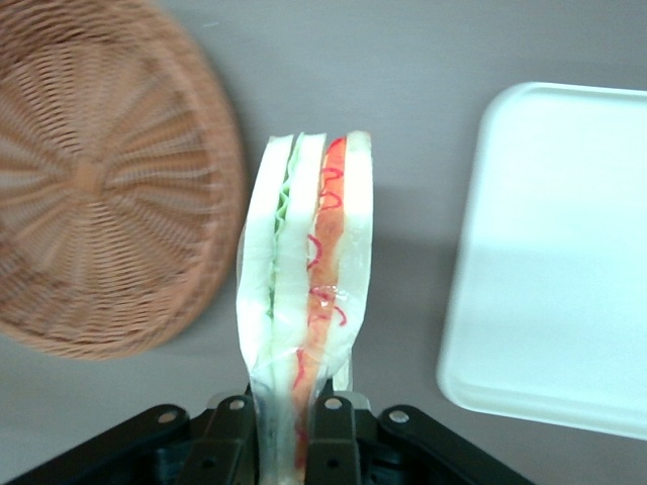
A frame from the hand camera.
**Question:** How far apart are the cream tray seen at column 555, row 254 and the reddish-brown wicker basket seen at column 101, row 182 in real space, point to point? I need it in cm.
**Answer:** 38 cm.

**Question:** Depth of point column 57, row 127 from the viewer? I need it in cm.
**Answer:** 33 cm.

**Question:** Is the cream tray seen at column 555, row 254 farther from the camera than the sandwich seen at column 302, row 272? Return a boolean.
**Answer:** True

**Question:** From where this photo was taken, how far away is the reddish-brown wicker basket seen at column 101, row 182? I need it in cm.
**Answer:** 33 cm.

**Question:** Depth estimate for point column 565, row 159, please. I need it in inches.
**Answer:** 12 in.

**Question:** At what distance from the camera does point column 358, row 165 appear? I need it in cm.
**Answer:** 17 cm.

